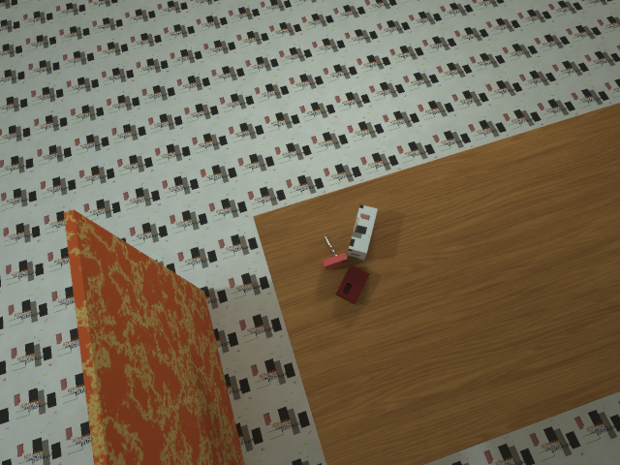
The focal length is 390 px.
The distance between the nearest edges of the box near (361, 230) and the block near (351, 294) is 3 cm.
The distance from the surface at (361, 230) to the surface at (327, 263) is 12 cm.
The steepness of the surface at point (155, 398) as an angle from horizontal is 90°.
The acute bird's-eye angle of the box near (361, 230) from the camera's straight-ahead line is 21°.
